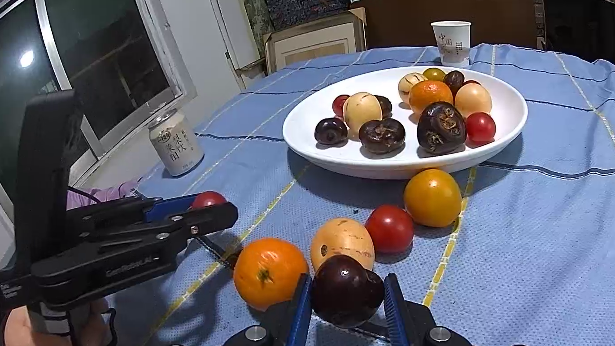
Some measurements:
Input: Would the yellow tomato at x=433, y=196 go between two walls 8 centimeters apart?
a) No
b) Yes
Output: b) Yes
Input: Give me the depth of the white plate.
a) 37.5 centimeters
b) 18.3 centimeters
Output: b) 18.3 centimeters
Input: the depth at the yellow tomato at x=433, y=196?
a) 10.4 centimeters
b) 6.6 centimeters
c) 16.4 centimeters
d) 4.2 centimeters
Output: c) 16.4 centimeters
